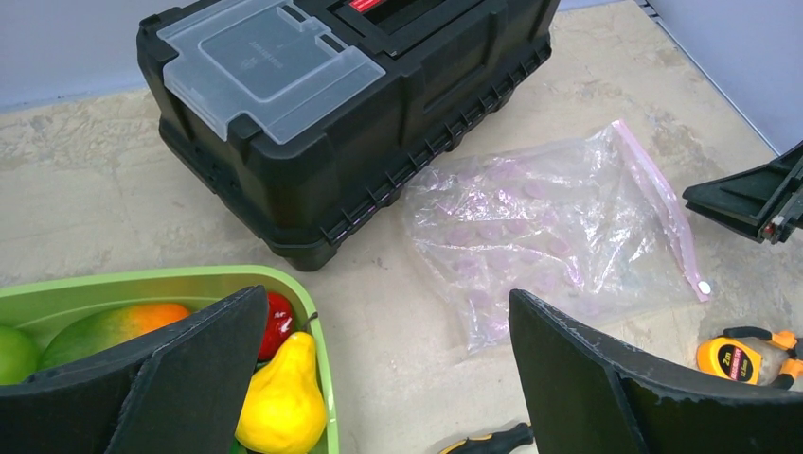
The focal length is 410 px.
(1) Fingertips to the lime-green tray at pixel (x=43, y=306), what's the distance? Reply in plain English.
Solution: That's about 37.0 cm.
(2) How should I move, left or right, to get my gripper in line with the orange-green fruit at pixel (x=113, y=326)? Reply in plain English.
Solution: Left, that's it.
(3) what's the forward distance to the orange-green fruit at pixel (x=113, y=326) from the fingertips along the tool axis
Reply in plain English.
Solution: Something like 8.9 cm.
